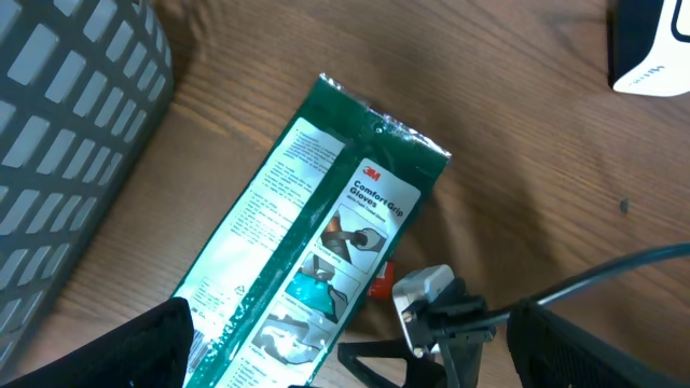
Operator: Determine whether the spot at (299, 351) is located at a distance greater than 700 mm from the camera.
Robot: no
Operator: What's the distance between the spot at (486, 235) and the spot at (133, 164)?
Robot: 335 mm
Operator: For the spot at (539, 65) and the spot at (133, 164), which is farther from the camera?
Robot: the spot at (539, 65)
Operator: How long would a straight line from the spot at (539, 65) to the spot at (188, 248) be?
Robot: 399 mm
